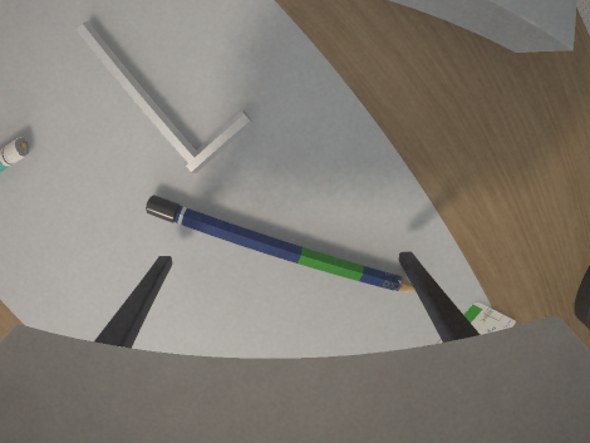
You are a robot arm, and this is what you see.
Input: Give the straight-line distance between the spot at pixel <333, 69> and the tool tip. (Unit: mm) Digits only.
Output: 81
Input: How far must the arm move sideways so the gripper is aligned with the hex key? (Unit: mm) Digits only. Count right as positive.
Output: -52
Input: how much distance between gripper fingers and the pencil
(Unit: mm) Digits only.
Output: 9
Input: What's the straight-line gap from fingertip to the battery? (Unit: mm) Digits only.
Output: 150
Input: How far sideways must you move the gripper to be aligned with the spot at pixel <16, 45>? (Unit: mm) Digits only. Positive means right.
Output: -135
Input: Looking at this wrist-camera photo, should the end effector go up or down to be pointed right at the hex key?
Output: up
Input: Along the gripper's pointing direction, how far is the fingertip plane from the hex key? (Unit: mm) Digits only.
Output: 9
